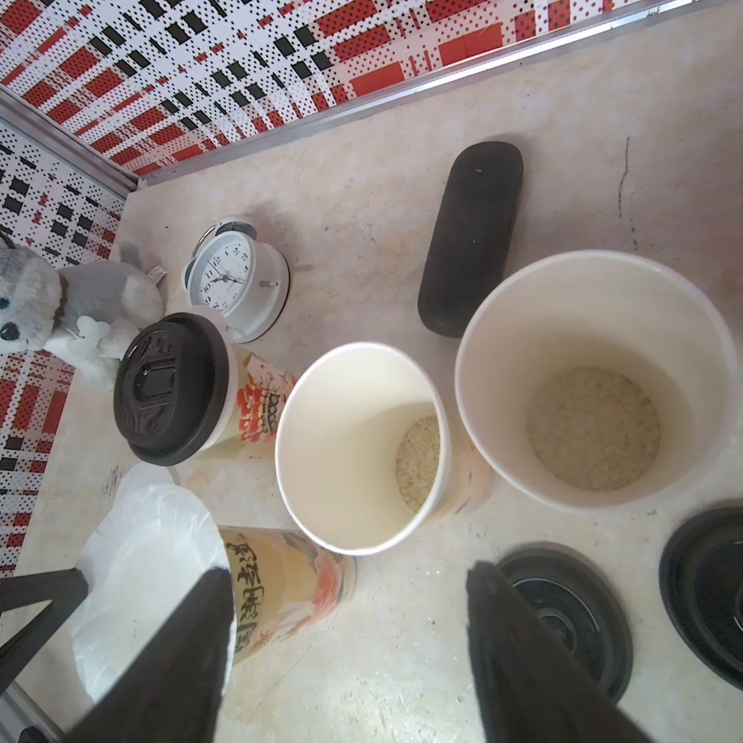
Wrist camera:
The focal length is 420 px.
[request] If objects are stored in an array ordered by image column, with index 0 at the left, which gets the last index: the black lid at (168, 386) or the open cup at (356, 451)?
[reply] the open cup
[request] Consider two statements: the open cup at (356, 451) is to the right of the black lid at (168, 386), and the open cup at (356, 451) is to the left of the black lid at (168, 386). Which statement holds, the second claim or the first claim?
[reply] the first claim
